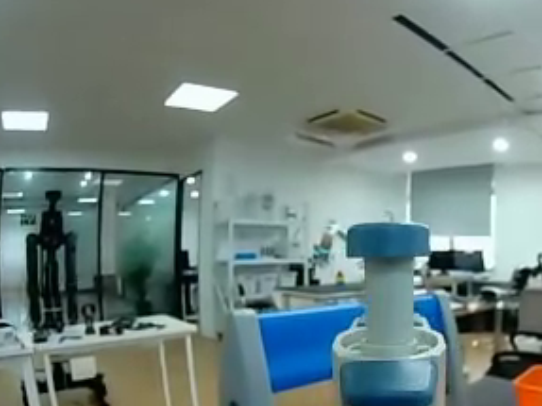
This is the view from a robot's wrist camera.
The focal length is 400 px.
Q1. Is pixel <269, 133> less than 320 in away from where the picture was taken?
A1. Yes

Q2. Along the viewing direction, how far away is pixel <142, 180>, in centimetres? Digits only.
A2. 605.0

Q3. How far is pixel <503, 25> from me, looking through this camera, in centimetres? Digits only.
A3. 219.8

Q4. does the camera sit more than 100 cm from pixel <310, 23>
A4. Yes

